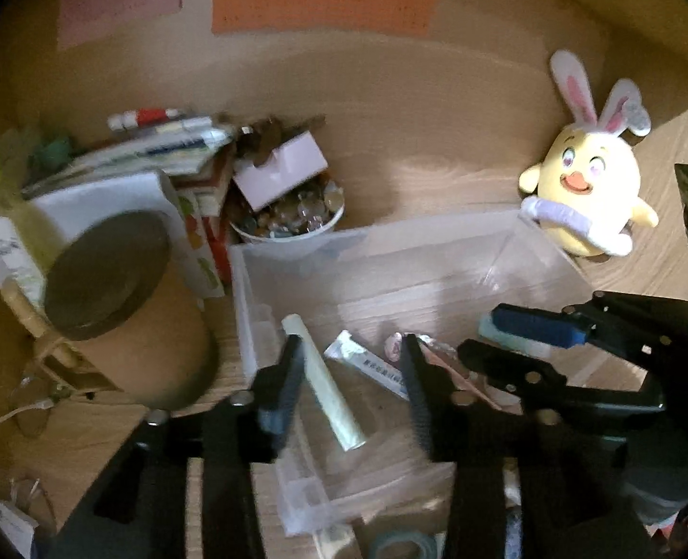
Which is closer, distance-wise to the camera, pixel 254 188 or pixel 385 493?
pixel 385 493

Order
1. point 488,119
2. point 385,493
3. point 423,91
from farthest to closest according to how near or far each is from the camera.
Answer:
point 488,119 → point 423,91 → point 385,493

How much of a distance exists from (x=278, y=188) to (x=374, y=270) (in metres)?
0.10

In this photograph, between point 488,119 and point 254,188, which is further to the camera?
point 488,119

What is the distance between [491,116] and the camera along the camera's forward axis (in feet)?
0.94

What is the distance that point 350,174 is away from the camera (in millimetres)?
313

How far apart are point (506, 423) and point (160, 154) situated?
0.715 feet

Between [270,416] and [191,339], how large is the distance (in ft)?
0.36

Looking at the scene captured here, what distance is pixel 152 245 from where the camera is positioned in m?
0.13

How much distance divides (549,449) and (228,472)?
3.10 inches

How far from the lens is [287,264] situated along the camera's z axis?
0.20 m

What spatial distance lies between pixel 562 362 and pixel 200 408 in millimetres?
300

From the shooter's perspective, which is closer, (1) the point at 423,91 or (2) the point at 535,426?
(2) the point at 535,426

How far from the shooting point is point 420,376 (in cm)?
9.2

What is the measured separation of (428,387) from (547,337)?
0.328 feet

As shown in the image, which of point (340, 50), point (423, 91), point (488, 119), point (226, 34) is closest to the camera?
point (226, 34)

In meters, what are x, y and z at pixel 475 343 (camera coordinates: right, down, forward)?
(0.068, 0.034, 0.139)

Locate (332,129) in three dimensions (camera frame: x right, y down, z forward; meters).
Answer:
(-0.013, -0.153, 0.271)

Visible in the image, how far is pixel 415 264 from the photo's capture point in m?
0.25

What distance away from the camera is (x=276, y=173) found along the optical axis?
218 mm

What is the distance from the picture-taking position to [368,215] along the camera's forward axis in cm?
35.4

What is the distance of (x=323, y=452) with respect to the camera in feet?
0.55

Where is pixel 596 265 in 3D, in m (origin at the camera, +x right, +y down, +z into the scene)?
(0.367, -0.017, 0.310)
